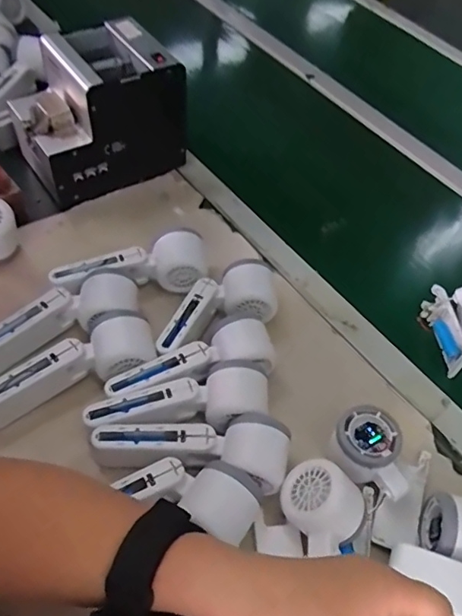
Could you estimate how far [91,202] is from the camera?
0.650m

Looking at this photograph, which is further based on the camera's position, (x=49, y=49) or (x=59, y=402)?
(x=49, y=49)

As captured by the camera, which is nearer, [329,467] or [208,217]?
[329,467]

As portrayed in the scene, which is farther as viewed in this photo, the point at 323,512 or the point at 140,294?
the point at 140,294

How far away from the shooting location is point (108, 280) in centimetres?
51.4

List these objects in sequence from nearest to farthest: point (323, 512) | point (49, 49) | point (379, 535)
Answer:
point (323, 512)
point (379, 535)
point (49, 49)

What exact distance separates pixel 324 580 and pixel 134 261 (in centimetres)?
39.6

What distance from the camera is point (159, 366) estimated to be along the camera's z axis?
0.481 metres

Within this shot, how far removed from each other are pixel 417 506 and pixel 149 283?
0.357 metres

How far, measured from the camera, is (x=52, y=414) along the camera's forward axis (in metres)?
0.478

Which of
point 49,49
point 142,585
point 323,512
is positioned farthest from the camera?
point 49,49

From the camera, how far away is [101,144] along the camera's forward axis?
604mm

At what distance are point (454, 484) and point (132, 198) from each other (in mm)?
500

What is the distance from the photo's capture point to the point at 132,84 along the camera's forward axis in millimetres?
577

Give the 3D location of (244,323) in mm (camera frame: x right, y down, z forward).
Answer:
(13, 16, 504)

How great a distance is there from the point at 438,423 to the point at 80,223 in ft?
1.560

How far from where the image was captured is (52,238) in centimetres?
63.3

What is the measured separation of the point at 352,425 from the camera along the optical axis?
0.452m

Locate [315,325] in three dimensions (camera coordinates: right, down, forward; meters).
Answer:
(0.093, 0.020, 0.560)

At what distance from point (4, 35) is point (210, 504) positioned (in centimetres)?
71.5

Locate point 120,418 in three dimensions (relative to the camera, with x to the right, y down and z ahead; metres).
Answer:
(-0.095, 0.096, 0.442)

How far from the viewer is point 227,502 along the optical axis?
16.25 inches

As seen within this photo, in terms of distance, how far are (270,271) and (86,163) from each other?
245 mm
